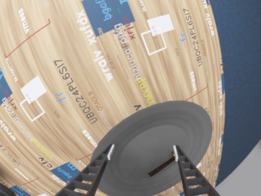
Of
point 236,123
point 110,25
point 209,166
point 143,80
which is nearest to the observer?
point 110,25

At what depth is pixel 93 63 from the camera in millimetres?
136

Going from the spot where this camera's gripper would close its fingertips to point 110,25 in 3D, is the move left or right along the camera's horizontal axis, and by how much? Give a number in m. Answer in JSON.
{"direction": "left", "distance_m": 0.036}

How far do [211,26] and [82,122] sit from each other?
9.18 inches

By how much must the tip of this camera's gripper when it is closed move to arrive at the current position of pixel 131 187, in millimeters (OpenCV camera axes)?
(-16, 118, 76)

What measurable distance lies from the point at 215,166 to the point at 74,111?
0.46 m

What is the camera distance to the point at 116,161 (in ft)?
0.61

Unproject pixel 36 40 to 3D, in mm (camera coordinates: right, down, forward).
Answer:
(-104, -61, 108)

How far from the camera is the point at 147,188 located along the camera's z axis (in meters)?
0.23

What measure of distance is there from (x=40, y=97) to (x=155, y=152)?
18.8cm

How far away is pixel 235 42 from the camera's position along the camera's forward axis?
3.555ft

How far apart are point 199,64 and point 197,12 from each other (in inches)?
3.13

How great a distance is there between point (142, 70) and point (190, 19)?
0.329ft

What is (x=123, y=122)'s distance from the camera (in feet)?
0.47

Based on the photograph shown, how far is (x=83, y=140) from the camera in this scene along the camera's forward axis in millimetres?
165

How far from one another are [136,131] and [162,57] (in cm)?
10.3

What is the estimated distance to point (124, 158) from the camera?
190 millimetres

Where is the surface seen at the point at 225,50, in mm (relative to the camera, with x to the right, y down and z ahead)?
(1017, -527, 1084)

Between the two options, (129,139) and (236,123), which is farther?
(236,123)

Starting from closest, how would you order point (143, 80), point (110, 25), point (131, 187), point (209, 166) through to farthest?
point (110, 25), point (143, 80), point (131, 187), point (209, 166)

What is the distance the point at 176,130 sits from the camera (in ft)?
0.66

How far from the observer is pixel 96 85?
0.477 feet

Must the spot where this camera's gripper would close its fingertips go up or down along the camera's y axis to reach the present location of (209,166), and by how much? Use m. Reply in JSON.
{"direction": "down", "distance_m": 0.160}

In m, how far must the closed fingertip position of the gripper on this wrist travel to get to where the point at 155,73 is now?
0.09

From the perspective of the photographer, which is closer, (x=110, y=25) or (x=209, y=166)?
(x=110, y=25)

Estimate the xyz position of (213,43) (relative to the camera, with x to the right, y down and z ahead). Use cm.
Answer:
(12.8, -8.8, 16.6)
